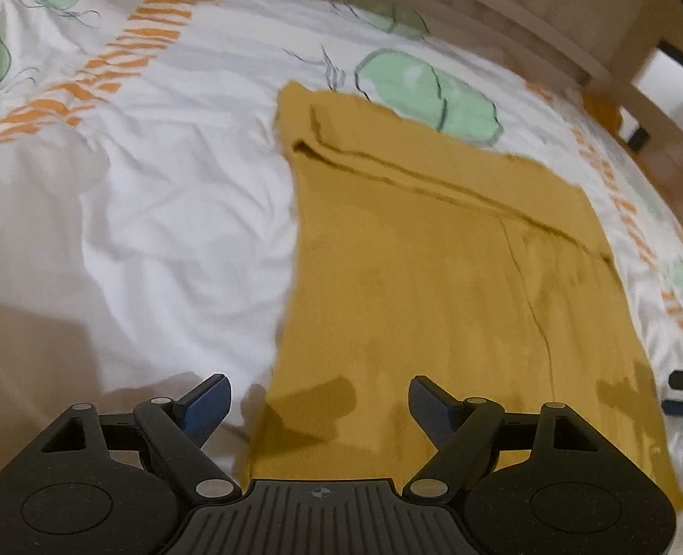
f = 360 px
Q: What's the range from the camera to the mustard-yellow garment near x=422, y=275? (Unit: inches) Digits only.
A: 9.7
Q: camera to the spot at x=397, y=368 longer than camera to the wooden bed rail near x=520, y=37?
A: No
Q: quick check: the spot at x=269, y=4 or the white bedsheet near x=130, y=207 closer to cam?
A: white bedsheet near x=130, y=207
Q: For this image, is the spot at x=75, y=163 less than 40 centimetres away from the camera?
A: Yes
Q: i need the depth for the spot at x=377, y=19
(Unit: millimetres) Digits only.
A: 711
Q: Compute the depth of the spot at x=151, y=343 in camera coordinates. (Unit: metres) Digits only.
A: 0.159
